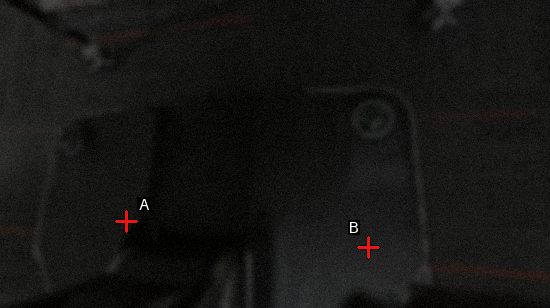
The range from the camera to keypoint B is 39 cm.
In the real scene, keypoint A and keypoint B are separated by 39 cm, point to point.
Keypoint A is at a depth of 48 cm.
